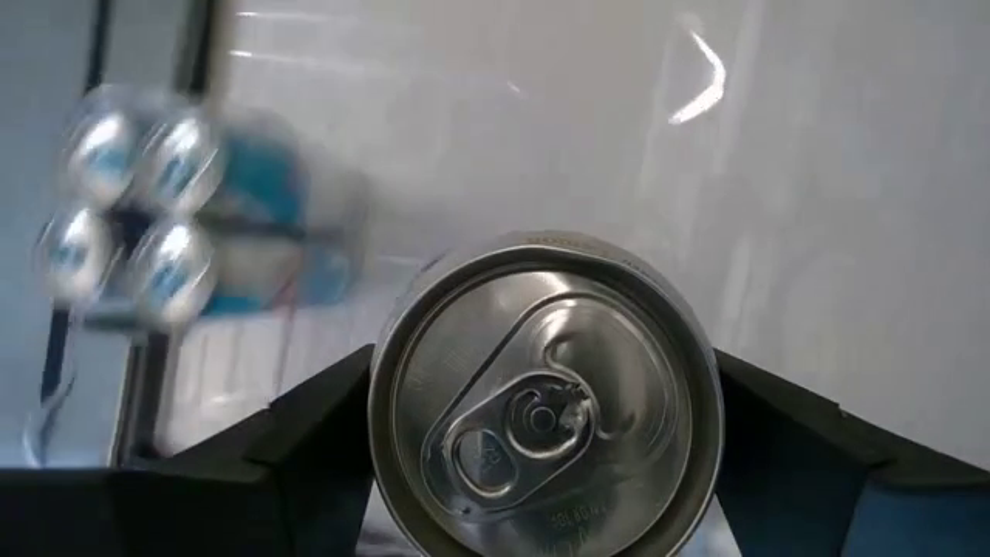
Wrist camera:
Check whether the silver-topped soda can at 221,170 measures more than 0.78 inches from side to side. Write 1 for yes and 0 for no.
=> 1
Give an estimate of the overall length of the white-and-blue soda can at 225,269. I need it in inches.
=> 5.1
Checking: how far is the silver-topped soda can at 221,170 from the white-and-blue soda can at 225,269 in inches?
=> 2.0
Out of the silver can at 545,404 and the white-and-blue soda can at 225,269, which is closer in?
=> silver can
